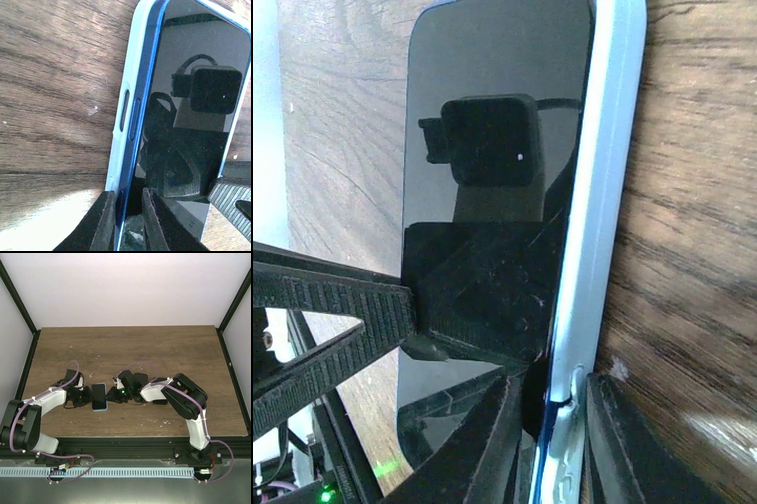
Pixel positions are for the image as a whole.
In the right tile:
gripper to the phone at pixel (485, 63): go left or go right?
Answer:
left
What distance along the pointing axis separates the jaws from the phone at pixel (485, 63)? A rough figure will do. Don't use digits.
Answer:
forty-one millimetres
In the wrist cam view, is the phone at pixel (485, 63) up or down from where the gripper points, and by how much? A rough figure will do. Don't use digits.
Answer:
up seventy-one millimetres
